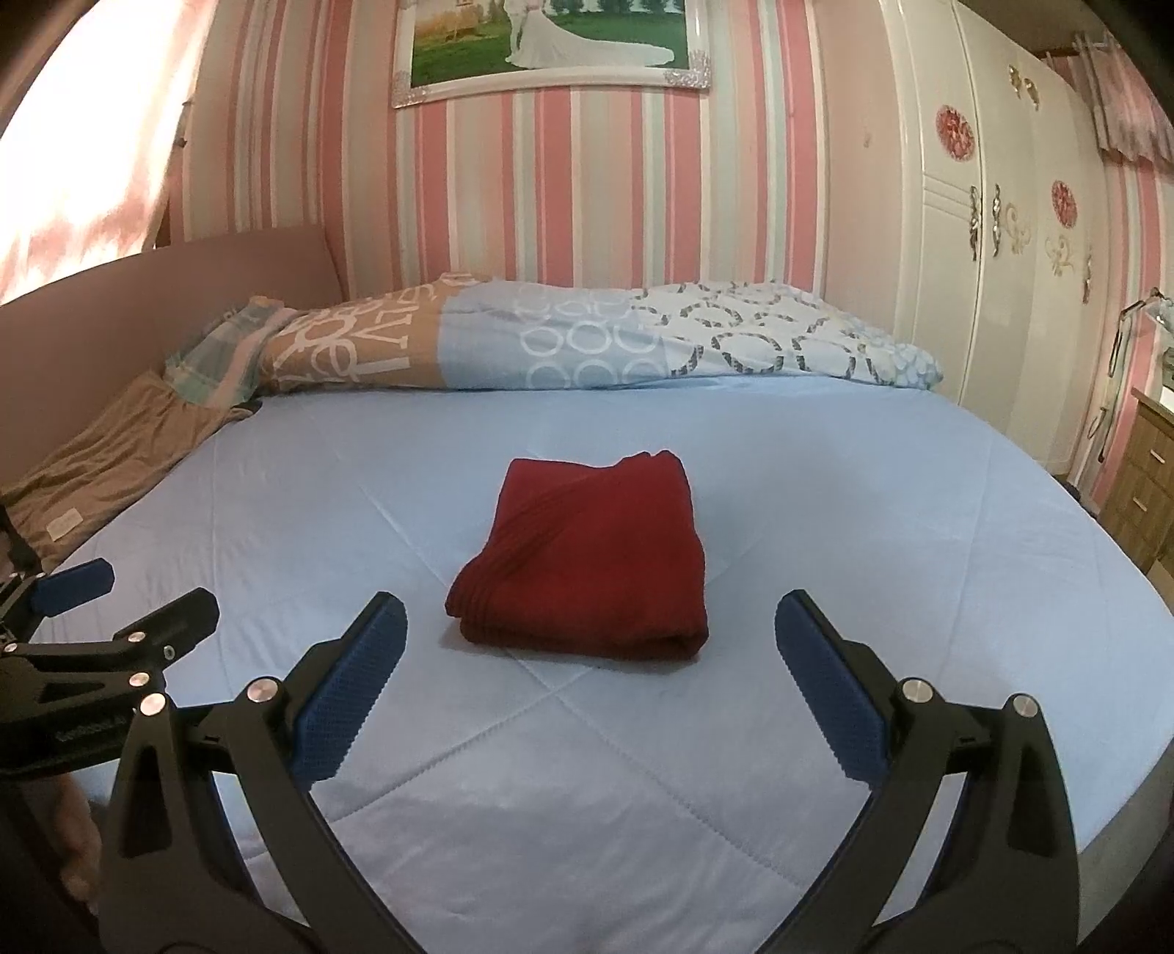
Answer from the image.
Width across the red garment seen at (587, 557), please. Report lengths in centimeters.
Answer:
Best guess: 20.7 centimeters.
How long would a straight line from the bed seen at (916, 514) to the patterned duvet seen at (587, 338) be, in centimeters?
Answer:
approx 71.8 centimeters
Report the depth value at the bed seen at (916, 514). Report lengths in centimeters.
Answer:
About 50.8 centimeters from the camera.
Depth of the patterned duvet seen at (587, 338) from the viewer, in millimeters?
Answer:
It's about 941 millimeters away.
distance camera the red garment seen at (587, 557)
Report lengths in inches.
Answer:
Estimated at 15.2 inches.
